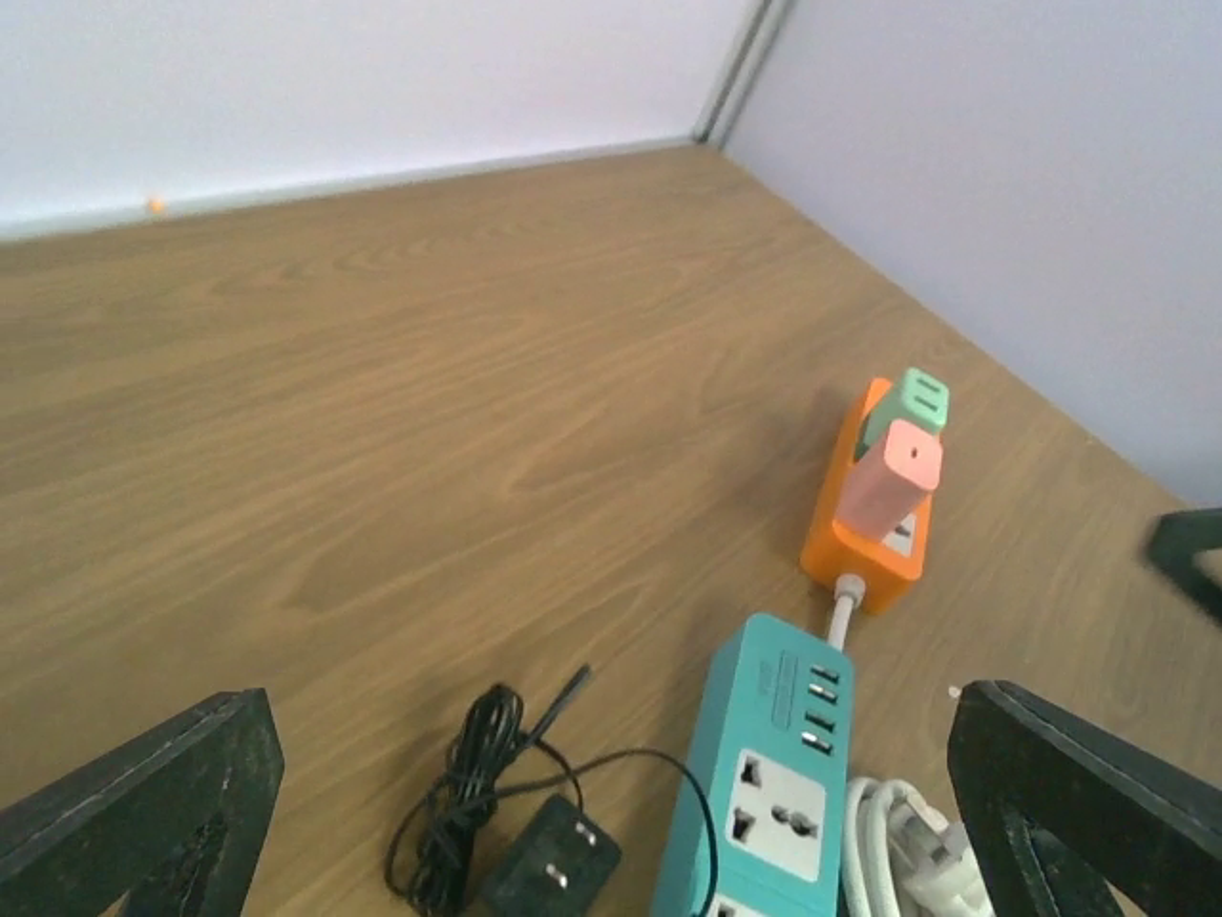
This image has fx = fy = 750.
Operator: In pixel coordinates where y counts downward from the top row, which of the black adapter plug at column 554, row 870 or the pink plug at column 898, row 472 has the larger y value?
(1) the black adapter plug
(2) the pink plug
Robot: (1) the black adapter plug
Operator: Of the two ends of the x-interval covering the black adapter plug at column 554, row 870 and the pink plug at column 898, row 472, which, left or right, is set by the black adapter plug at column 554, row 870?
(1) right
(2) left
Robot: (2) left
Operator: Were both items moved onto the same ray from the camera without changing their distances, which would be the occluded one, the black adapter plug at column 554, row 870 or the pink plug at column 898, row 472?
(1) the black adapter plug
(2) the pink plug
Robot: (2) the pink plug
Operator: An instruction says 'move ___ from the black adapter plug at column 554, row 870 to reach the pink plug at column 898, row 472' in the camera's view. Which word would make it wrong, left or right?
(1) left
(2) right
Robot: (1) left
